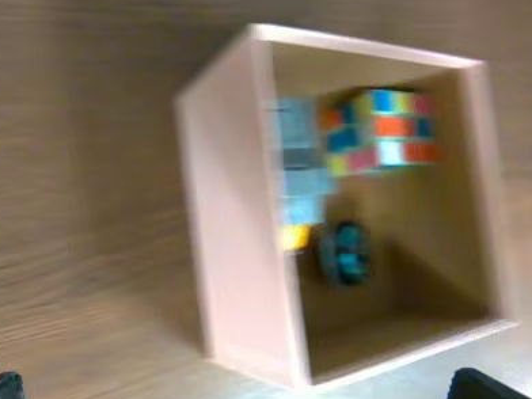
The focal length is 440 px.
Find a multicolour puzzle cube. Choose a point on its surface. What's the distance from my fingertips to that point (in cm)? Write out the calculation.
Where the fingertips would meet: pixel (237, 394), depth ≈ 9.5 cm
Multicolour puzzle cube: pixel (377, 126), depth ≈ 32.0 cm
Ahead = object depth - fingertip depth = 32.0 - 9.5 = 22.5 cm
Right of the fingertips ≈ 10.0 cm
Down from the fingertips ≈ -11.5 cm
Total distance = √(ahead² + right² + down²) = √(22.5² + 10.0² + (-11.5)²) = 27.2 cm
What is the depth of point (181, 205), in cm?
30.4
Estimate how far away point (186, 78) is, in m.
0.314
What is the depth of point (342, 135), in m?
0.353
